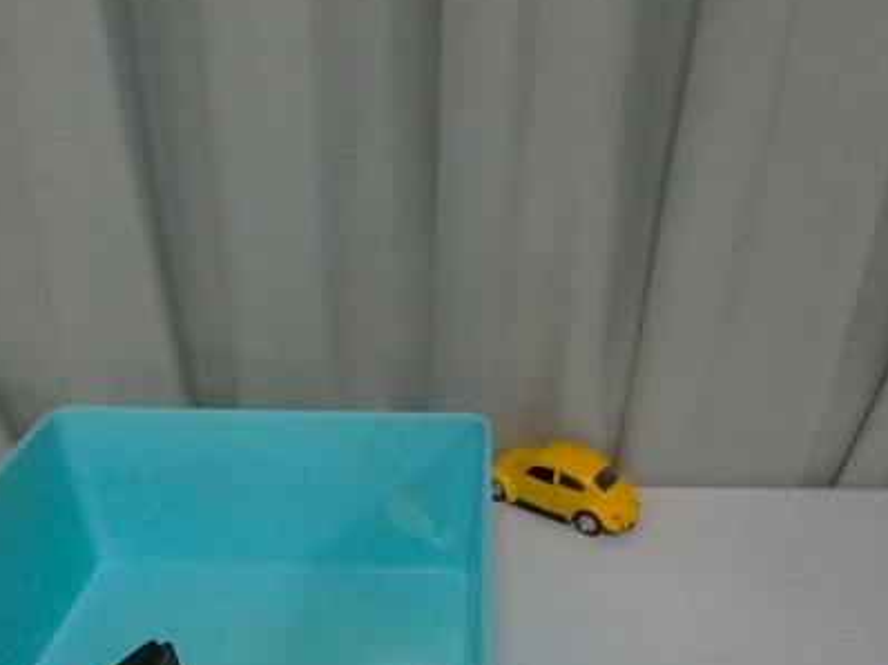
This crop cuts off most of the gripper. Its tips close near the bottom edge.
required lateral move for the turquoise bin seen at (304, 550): Left.
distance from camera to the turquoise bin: 52.4 centimetres.
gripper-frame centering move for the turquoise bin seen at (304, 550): Left: 9.1 centimetres / down: 23.8 centimetres.
